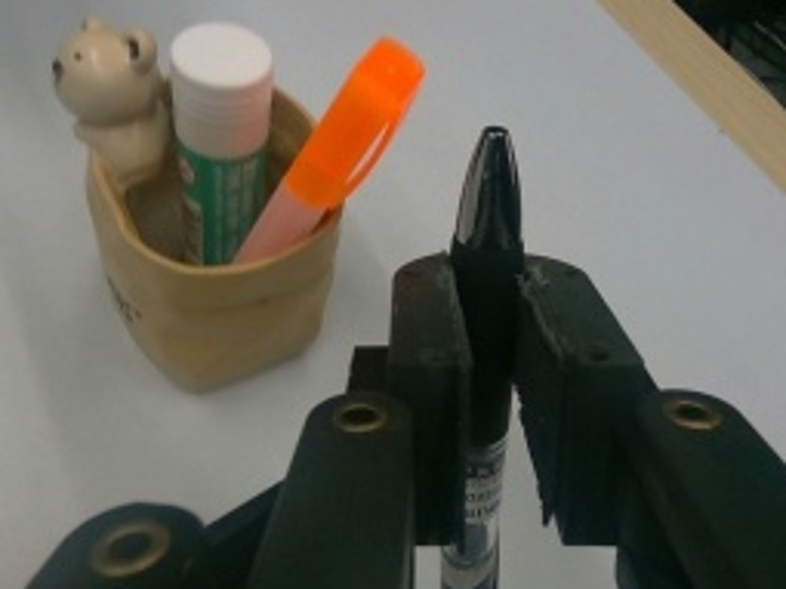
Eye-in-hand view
What's the overall length of the orange marker?

Roughly 0.065 meters

What's the actual width across the orange marker?

Roughly 0.016 meters

What's the depth to the orange marker?

Roughly 0.155 meters

Which of these two is further from the camera: the tan cup, the black pen?

The tan cup

